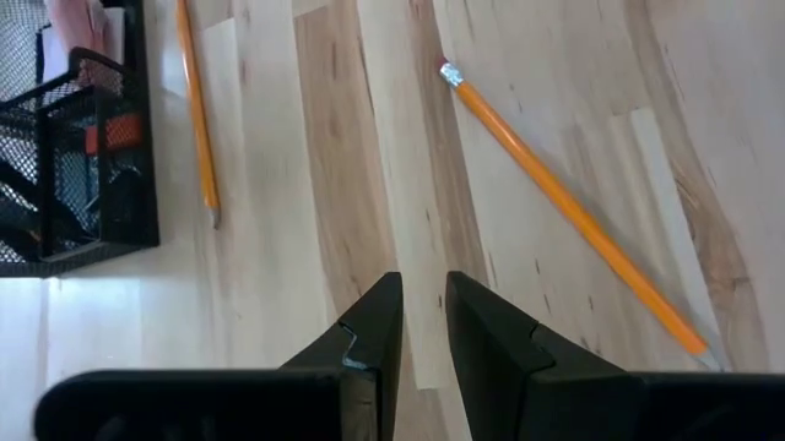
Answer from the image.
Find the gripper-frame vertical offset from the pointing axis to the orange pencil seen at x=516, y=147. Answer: Move the gripper 2.4 centimetres up.
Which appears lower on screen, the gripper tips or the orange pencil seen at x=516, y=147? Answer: In the picture, the gripper tips appear lower than the orange pencil seen at x=516, y=147.
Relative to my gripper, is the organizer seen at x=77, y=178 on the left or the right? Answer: I'm going with left.
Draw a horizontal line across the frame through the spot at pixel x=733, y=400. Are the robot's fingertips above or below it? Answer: In the frame, the robot's fingertips are above the spot at pixel x=733, y=400.
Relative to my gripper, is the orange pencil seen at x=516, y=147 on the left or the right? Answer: I'm going with right.
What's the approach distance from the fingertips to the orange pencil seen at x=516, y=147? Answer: 10.0 centimetres along the approach axis.
